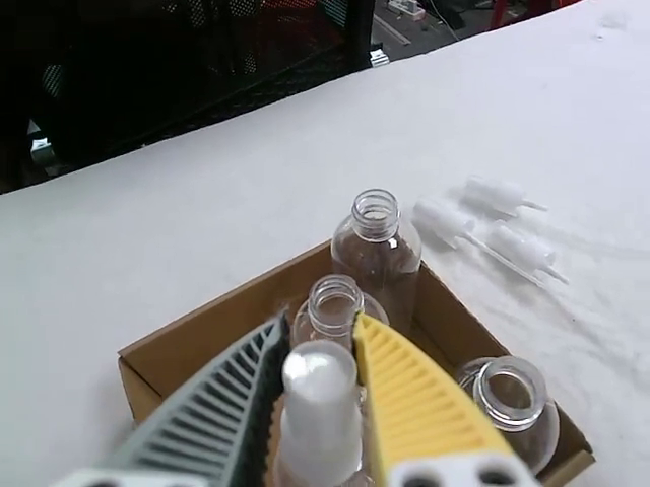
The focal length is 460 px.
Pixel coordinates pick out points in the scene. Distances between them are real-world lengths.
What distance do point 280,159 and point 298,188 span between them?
36 mm

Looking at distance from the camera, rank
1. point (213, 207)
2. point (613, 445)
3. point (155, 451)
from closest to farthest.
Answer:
point (155, 451) < point (613, 445) < point (213, 207)

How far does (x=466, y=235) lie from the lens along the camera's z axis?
339 millimetres

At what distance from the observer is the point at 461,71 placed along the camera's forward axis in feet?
1.50

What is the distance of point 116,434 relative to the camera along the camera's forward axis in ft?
0.90

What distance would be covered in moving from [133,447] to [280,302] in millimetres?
200

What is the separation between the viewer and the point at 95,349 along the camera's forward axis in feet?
0.99

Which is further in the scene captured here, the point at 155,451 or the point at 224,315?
the point at 224,315

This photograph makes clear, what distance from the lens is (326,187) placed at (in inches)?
14.93

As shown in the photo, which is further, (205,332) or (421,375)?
(205,332)

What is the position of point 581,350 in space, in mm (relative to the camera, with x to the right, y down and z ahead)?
(166, 69, 292)

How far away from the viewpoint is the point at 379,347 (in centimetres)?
12.2

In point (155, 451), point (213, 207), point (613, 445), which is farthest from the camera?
point (213, 207)

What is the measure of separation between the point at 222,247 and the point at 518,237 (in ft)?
0.71

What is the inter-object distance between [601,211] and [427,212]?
0.14 meters

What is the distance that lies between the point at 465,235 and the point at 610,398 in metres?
0.13

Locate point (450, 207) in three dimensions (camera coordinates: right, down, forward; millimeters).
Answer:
(104, -27, 366)

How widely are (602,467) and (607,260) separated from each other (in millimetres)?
145

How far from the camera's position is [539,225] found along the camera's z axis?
0.35 metres

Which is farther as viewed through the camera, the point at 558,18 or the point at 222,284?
the point at 558,18

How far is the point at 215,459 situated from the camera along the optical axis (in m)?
0.08

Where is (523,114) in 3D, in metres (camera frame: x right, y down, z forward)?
(0.186, -0.116, 0.420)

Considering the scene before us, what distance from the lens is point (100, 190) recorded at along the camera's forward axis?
0.39 metres
